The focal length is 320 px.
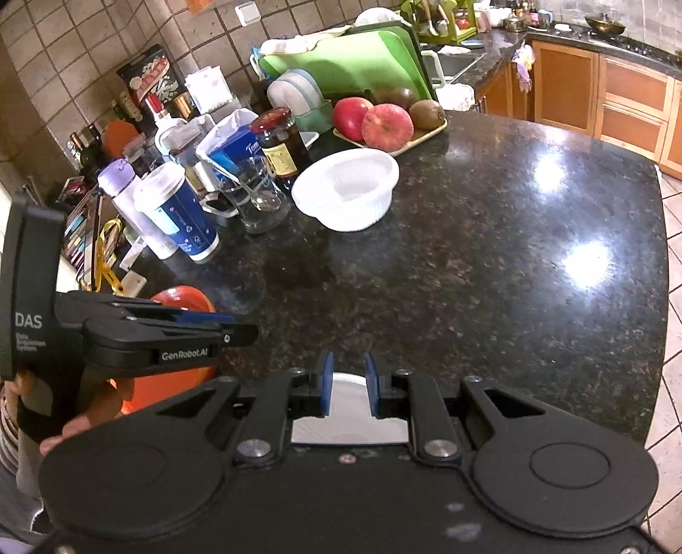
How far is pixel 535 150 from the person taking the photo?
40.5cm

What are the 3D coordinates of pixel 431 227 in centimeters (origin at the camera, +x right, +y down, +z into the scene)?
(9.8, -6.5, 37.0)

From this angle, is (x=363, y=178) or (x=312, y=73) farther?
(x=312, y=73)

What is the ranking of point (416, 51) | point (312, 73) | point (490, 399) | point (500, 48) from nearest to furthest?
point (490, 399) < point (416, 51) < point (312, 73) < point (500, 48)

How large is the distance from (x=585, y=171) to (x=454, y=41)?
1.534 m

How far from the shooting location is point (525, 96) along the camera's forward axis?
1.733 m

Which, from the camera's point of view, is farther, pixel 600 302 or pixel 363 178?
pixel 363 178

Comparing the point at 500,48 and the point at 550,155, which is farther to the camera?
the point at 500,48

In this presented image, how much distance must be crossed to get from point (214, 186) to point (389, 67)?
410 millimetres

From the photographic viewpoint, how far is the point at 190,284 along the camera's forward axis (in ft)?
1.457

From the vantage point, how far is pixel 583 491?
0.035 meters

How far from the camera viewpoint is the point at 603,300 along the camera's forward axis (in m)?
0.246

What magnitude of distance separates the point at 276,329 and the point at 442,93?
960 mm

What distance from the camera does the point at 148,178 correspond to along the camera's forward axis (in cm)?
39.2

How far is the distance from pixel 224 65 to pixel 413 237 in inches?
37.88

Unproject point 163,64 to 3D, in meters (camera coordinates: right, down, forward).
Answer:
(-0.655, -0.759, 0.777)

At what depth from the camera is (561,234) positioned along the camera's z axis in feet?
1.005

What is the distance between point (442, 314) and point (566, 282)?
13.8cm

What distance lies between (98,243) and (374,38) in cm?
60.6

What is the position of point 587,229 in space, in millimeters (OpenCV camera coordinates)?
(282, -62, 298)

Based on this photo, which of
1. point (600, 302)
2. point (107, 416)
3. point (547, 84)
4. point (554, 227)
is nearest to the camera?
point (107, 416)

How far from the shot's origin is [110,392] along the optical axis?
0.148m

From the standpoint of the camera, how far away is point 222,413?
0.071m
